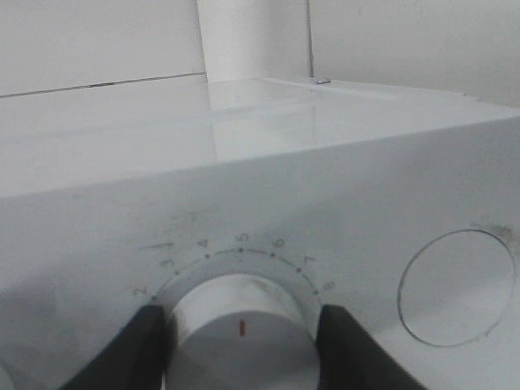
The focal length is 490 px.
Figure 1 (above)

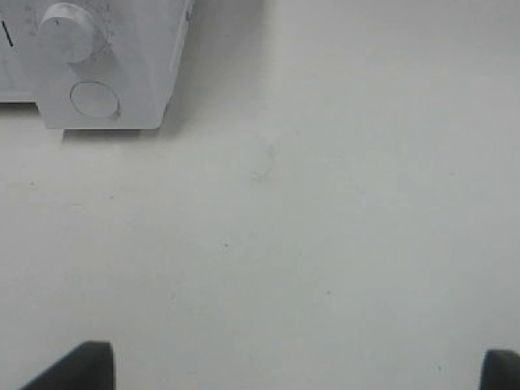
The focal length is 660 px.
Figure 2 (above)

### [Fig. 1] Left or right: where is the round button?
right

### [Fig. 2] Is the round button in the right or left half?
left

